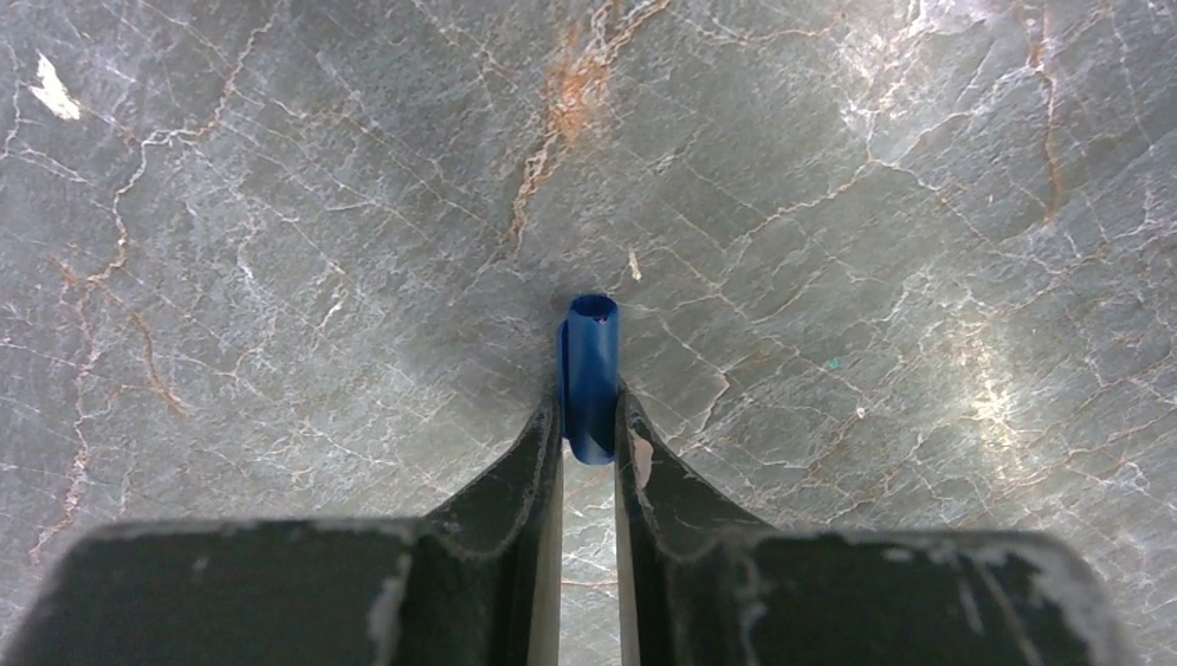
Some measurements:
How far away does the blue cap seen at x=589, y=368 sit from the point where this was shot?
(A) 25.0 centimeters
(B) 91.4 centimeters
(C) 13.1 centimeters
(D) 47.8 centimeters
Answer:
C
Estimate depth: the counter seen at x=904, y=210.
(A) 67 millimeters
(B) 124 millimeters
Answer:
B
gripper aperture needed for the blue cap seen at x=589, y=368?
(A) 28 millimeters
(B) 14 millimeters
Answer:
B
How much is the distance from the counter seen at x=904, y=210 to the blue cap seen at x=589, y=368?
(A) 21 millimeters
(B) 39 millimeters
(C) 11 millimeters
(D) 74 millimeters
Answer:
D
